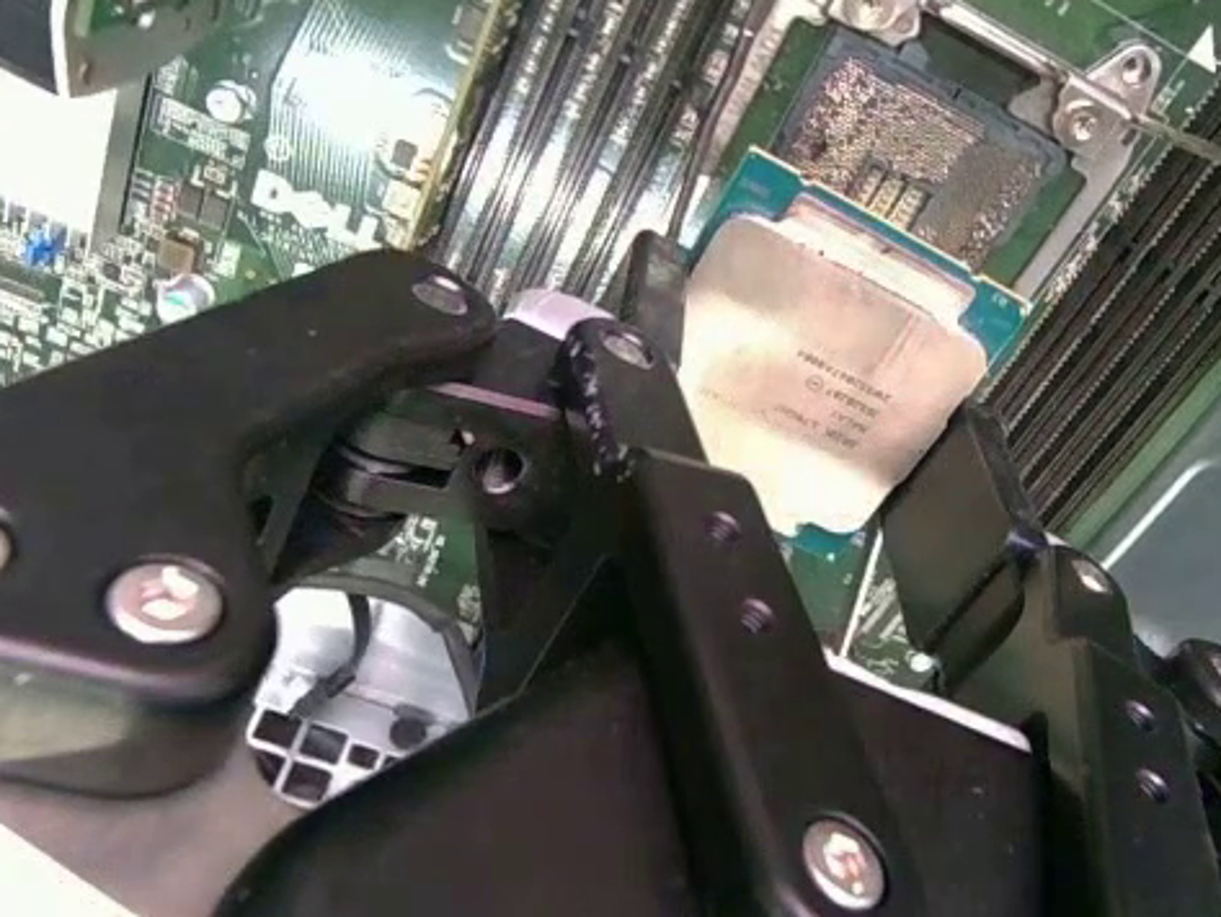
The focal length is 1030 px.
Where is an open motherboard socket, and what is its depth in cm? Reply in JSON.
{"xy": [917, 148], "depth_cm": 19.5}
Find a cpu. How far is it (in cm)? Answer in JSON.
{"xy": [824, 383], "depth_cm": 14.8}
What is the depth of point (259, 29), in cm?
18.7
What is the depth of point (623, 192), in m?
0.203
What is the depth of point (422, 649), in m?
0.291
